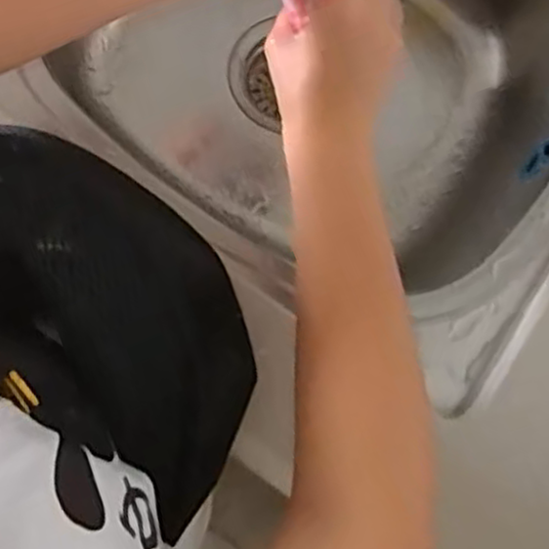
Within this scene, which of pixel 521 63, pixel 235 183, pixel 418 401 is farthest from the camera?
pixel 235 183

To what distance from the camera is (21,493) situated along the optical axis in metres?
0.217

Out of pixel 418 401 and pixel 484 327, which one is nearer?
pixel 418 401

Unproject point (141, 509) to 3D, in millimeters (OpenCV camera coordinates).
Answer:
(-50, 84, 274)

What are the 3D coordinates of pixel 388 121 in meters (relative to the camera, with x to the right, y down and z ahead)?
(0.098, -0.136, 0.634)

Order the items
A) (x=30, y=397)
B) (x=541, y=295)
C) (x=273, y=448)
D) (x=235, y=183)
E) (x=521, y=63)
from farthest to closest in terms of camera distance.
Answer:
(x=235, y=183), (x=521, y=63), (x=541, y=295), (x=273, y=448), (x=30, y=397)

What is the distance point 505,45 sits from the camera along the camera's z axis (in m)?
0.587

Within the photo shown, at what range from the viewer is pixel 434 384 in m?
0.476

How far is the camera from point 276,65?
419mm

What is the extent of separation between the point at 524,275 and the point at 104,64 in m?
0.372

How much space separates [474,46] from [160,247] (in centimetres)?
34.8

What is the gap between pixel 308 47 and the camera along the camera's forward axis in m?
0.402

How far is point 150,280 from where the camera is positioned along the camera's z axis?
40.4cm

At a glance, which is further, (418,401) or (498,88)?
(498,88)

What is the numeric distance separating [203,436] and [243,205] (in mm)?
277

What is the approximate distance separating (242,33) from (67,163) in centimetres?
30.5

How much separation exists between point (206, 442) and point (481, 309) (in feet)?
0.661

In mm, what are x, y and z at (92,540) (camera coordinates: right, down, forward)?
(-57, 80, 230)

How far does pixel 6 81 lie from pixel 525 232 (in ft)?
1.170

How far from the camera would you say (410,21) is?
0.632m

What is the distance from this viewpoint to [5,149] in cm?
35.0

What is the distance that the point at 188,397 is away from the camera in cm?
38.7

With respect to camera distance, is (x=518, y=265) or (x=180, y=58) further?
(x=180, y=58)
